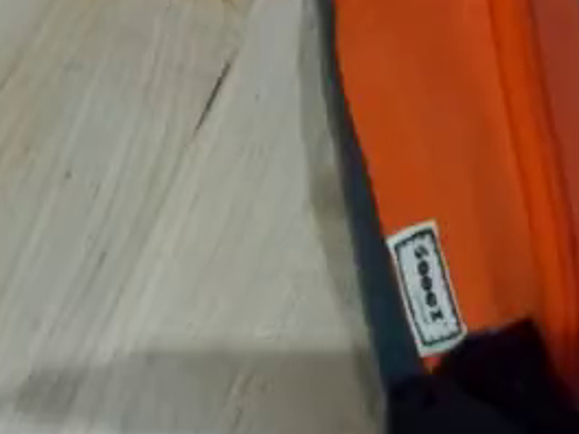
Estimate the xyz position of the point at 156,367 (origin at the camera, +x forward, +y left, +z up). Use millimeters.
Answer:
(265, 43, -50)

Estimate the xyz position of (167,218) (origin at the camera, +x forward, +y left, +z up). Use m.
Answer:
(0.280, 0.041, -0.001)

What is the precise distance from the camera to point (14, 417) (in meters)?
0.26

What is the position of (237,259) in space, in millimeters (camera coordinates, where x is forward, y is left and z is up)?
(276, 17, -15)

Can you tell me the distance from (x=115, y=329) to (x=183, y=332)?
2.2cm

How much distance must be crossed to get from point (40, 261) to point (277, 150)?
88 mm

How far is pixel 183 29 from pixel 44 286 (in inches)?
4.10

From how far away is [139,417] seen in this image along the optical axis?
0.26 metres

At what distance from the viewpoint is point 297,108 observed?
29.2 cm

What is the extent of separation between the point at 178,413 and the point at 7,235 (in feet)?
0.27

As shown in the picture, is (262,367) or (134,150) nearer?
(262,367)

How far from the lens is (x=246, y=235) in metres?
0.28

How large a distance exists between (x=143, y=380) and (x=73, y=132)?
9.0 cm

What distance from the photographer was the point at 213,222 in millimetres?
280

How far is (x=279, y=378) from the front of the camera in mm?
263

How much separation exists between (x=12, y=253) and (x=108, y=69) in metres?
0.07

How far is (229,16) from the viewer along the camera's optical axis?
0.30 metres

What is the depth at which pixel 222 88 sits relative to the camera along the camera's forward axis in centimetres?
29.5

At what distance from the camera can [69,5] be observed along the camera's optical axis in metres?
0.30
